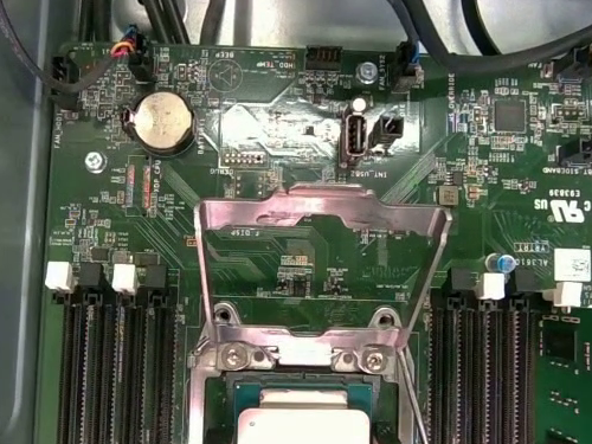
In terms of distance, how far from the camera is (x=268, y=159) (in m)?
0.167

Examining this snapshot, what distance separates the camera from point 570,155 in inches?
6.62

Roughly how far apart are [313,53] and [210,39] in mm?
44

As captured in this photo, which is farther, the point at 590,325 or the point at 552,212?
the point at 552,212

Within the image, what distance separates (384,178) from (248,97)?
56mm

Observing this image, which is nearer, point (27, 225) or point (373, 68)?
point (27, 225)

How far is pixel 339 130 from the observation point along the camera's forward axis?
170 millimetres

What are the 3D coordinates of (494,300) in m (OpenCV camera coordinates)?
(0.064, 0.026, 0.154)

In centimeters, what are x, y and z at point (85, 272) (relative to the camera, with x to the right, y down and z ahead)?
(-6.5, 1.6, 14.1)

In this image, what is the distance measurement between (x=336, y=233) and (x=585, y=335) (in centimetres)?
8.1

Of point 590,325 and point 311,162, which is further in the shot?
point 311,162

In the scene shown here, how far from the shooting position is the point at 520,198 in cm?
17.0

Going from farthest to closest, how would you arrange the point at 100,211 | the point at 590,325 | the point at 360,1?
the point at 360,1
the point at 100,211
the point at 590,325

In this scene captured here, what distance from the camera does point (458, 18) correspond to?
0.628ft

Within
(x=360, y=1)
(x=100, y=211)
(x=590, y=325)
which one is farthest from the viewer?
(x=360, y=1)

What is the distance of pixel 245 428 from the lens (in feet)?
0.474

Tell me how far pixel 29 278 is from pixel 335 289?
0.337ft

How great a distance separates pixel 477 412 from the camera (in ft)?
0.512

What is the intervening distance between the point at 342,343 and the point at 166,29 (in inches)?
5.28

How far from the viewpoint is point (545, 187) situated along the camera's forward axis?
6.75 inches

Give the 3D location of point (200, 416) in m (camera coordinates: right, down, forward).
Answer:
(-0.032, 0.065, 0.152)

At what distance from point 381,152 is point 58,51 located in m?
0.121

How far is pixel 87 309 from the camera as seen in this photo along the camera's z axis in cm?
15.2
